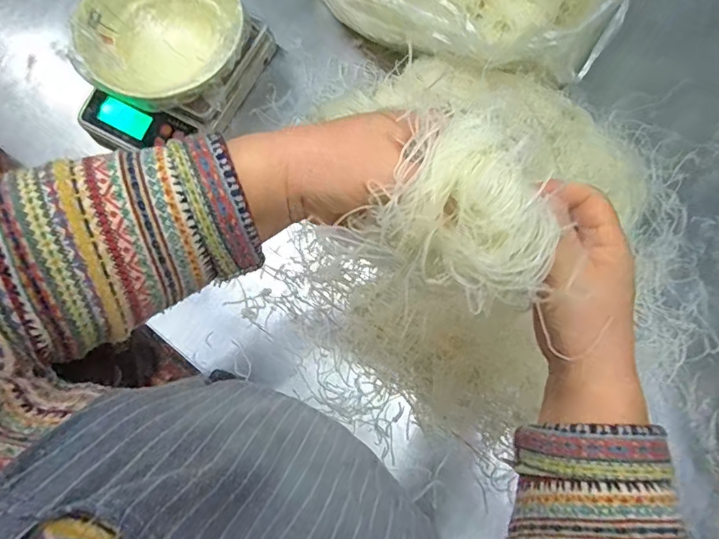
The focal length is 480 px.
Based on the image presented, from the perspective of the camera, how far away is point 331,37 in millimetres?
616

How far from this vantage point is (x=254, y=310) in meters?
0.538

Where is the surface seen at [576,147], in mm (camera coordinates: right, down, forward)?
(228, -128, 501)

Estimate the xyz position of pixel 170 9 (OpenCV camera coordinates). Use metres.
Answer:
(-0.217, -0.299, 0.547)

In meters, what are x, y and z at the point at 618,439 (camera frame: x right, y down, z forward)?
(0.139, 0.091, 0.257)

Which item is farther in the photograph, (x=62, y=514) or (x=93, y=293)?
(x=93, y=293)

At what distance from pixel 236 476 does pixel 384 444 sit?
302mm

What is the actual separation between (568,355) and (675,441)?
33.2 cm

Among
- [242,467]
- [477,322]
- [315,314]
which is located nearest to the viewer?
[242,467]

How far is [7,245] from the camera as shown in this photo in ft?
0.741

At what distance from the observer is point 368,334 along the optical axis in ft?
1.703

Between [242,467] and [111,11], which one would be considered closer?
[242,467]

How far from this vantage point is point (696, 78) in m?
0.585

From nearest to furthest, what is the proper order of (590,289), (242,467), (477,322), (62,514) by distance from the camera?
(62,514) → (242,467) → (590,289) → (477,322)

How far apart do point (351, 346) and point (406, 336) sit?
2.40 inches

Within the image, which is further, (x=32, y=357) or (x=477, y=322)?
(x=477, y=322)

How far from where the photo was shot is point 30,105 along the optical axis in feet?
1.959

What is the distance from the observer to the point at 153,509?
180 mm

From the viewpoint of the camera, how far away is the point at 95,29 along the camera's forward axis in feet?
1.707

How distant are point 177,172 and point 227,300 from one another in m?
0.303

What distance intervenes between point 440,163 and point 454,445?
36.2 centimetres

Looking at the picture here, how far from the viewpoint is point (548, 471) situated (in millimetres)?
277

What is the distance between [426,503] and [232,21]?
0.539 m
